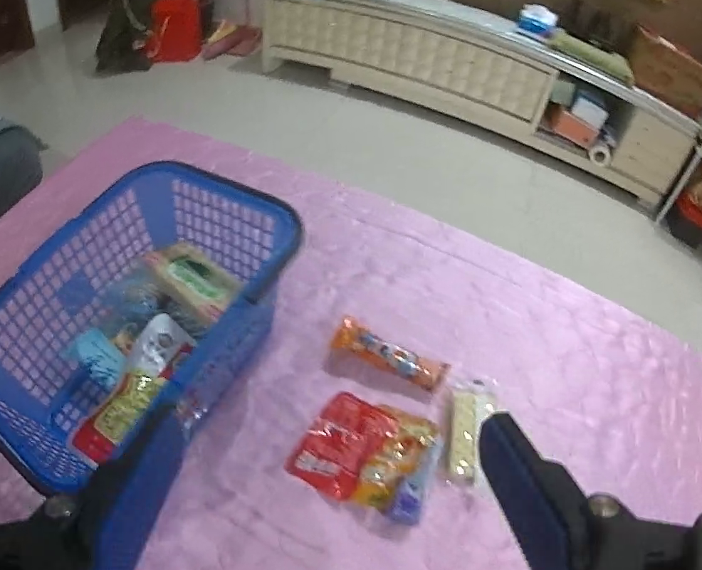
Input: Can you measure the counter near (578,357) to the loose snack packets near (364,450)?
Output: Around 26.4 cm, point to point.
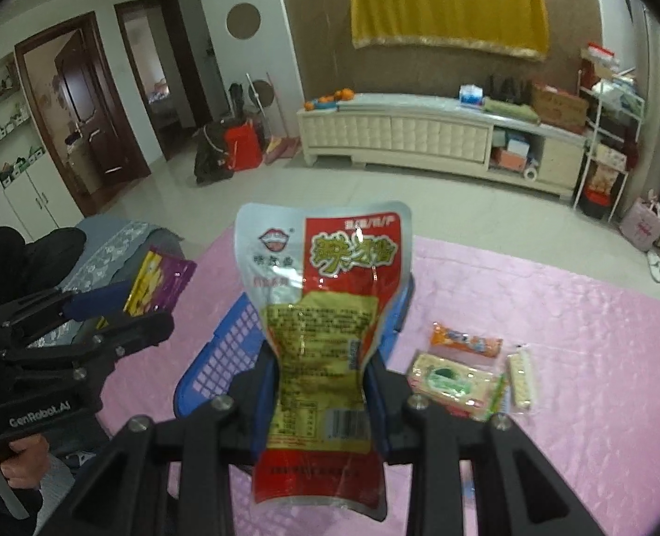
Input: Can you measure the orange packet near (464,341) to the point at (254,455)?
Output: Around 34.0 cm, point to point.
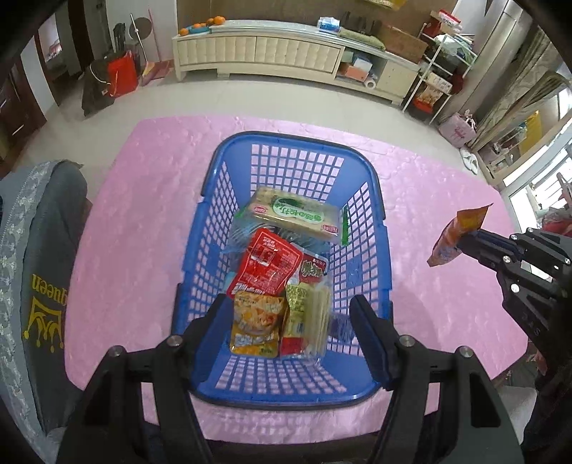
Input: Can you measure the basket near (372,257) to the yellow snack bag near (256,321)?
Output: Around 14.6 cm, point to point.
